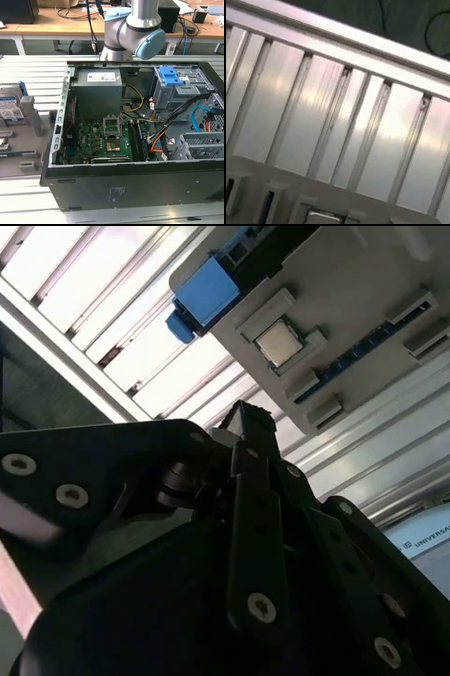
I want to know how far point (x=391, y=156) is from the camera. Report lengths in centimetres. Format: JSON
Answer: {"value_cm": 37.5}
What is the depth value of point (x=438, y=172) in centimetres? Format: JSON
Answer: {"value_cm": 37.2}
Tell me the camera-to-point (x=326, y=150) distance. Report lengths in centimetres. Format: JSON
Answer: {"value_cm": 37.7}
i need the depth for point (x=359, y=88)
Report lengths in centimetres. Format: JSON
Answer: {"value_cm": 38.5}
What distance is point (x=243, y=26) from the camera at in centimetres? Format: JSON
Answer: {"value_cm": 39.4}
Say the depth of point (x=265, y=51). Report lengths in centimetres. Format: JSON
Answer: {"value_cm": 39.5}
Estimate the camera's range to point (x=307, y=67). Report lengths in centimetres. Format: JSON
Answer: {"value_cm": 39.3}
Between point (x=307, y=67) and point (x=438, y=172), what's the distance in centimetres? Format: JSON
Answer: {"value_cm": 16.0}
